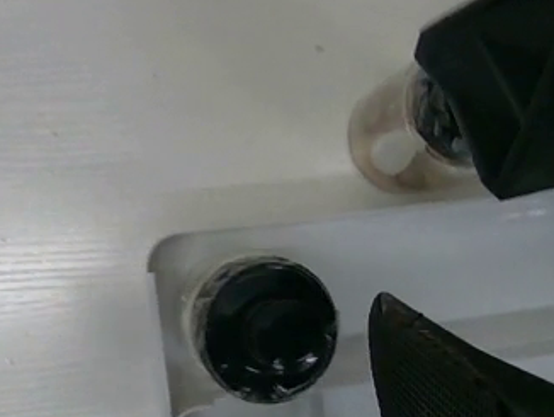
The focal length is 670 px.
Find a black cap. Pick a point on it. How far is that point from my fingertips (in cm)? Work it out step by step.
Where the fingertips would meet: at (173, 302), depth ≈ 14.9 cm
Black cap: at (269, 327), depth ≈ 22.7 cm
Forward = object depth - fingertip depth = 22.7 - 14.9 = 7.8 cm
Right of the fingertips ≈ 2.9 cm
Down from the fingertips ≈ 1.7 cm
Total distance = √(forward² + right² + down²) = √(7.8² + 2.9² + 1.7²) = 8.5 cm
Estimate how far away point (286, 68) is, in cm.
38.3
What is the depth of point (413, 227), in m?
0.383
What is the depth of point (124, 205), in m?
0.370
